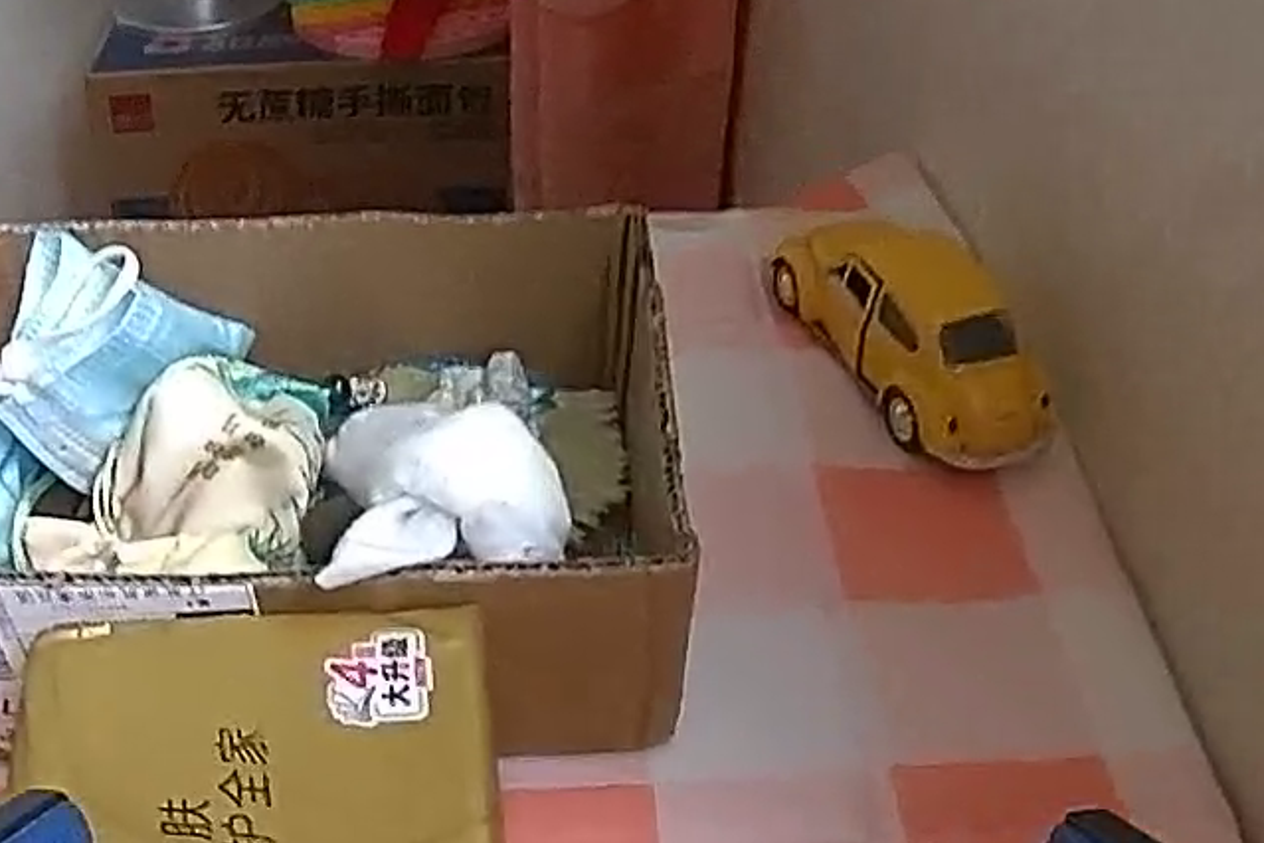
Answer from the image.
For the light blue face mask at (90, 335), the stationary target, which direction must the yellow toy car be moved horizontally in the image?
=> left
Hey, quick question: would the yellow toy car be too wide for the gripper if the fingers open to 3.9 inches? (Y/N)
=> N
